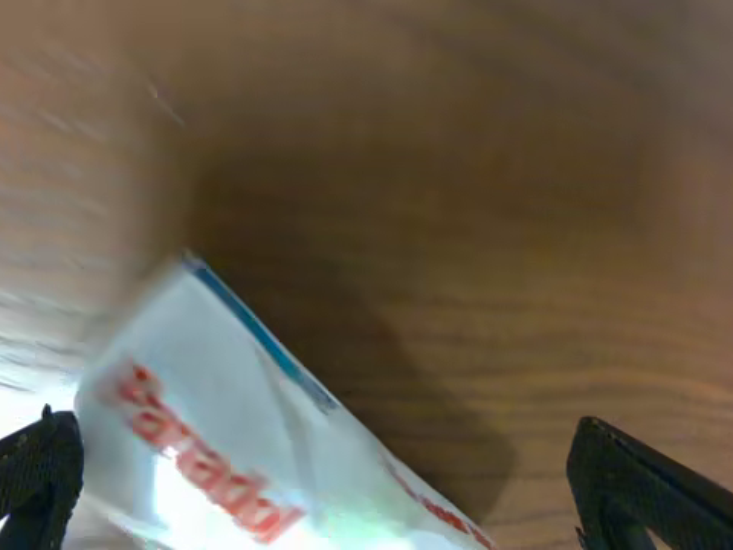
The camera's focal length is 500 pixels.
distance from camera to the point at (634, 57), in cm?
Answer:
I'd estimate 14.4 centimetres.
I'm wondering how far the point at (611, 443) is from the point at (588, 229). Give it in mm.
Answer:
Straight line: 78 millimetres.
